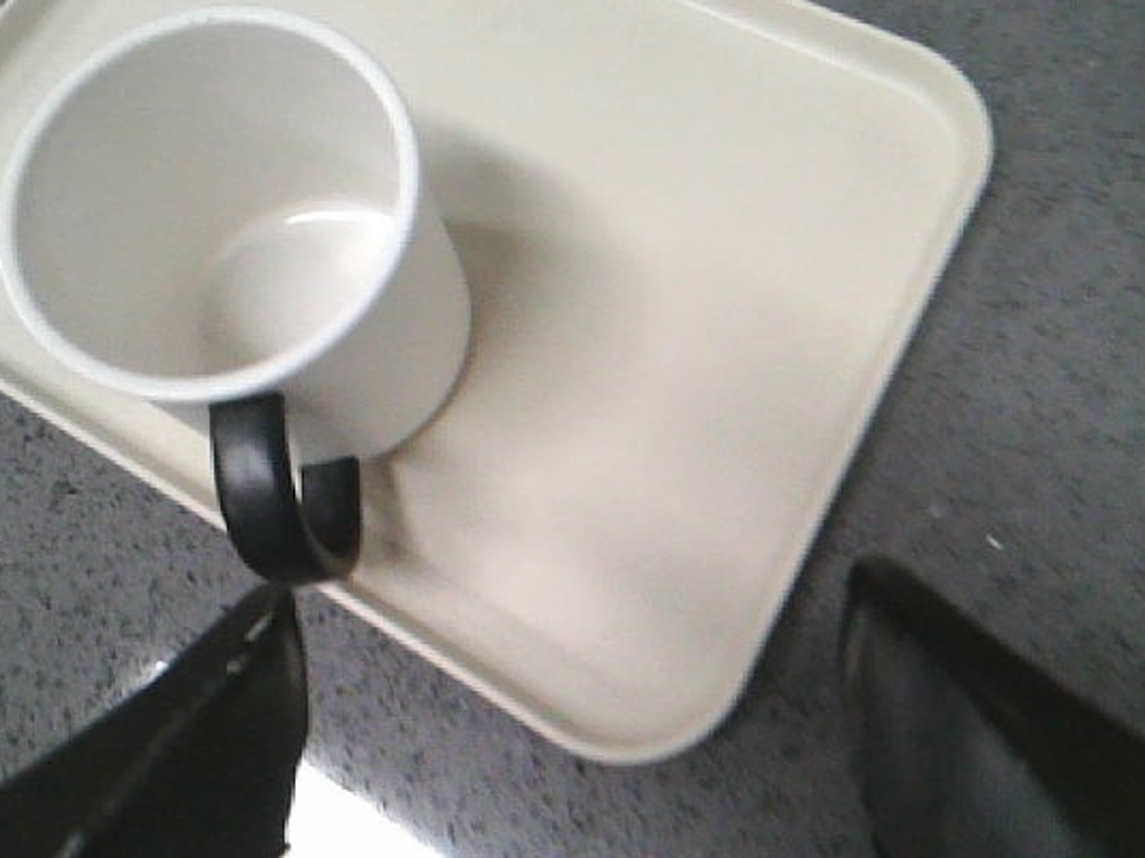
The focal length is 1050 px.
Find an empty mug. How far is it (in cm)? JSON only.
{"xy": [238, 227], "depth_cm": 32.3}
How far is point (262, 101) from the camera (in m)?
0.282
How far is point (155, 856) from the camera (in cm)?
7.6
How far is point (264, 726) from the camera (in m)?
0.098
